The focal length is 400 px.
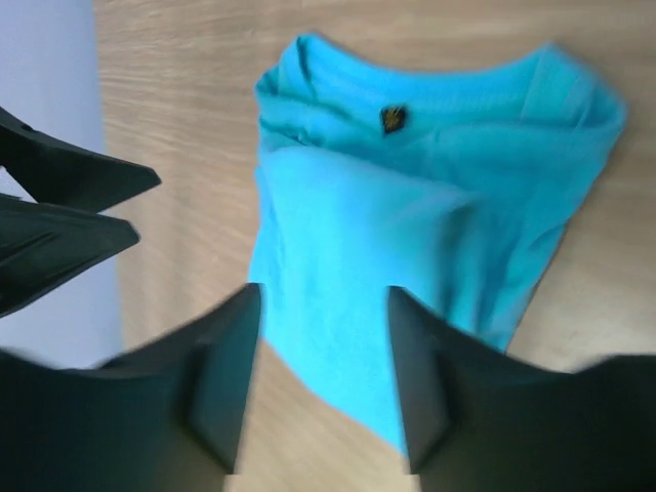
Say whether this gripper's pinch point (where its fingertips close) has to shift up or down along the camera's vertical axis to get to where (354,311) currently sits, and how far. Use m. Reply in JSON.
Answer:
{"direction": "down", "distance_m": 0.023}

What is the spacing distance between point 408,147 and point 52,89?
2.103ft

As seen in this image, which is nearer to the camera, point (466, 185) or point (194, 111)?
point (466, 185)

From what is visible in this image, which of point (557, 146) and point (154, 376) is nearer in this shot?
point (154, 376)

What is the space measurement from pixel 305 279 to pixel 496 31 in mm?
178

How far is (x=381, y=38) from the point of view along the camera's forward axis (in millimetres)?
238

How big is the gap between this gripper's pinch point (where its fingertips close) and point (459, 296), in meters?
0.094

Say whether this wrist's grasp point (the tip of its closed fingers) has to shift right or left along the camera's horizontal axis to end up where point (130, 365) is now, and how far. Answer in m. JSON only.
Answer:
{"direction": "left", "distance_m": 0.033}

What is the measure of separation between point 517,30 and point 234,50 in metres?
0.241

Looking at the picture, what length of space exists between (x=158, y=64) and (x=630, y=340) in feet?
1.612

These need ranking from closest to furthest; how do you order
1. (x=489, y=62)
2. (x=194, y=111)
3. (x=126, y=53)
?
(x=489, y=62)
(x=194, y=111)
(x=126, y=53)

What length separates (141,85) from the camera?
1.605 feet

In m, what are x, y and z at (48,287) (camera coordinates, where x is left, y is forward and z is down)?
(0.147, 0.207, 0.022)

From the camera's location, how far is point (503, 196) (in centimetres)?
19.0

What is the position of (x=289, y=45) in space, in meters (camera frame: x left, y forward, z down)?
(0.028, 0.281, -0.141)

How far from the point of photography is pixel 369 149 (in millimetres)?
250

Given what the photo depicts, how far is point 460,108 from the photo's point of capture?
208mm

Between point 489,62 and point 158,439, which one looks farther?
point 489,62

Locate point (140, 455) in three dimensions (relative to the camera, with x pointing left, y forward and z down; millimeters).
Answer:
(30, 62, 33)

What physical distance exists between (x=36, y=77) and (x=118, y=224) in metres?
0.566

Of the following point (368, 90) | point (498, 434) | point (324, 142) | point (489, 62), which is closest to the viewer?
point (498, 434)

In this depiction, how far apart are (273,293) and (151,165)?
12.10 inches

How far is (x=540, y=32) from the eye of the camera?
179 mm

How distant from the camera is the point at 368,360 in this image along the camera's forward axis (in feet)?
0.816

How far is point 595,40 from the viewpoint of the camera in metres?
0.166

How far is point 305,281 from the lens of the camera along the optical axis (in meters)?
0.271

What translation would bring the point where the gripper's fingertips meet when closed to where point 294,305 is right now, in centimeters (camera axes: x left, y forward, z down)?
(2.2, 13.5, 2.5)
